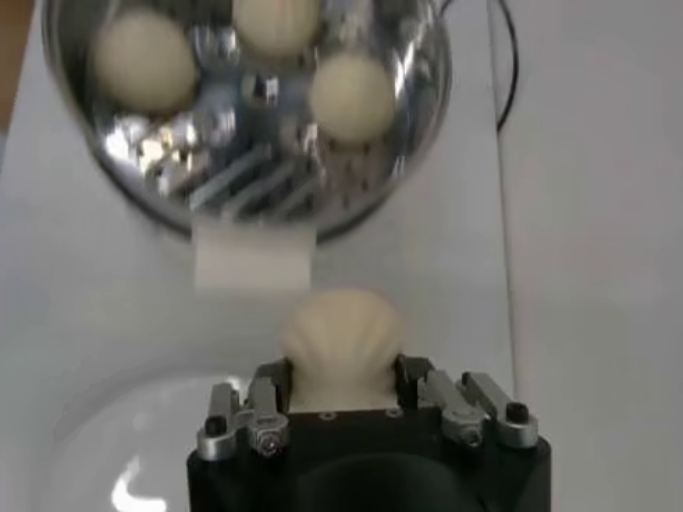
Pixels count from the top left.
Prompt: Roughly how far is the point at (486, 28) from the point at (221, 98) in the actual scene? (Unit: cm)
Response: 47.7cm.

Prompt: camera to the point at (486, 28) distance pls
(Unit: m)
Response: 0.688m.

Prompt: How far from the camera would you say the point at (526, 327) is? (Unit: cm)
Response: 59.0cm.

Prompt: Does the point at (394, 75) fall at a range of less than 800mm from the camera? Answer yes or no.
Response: Yes.

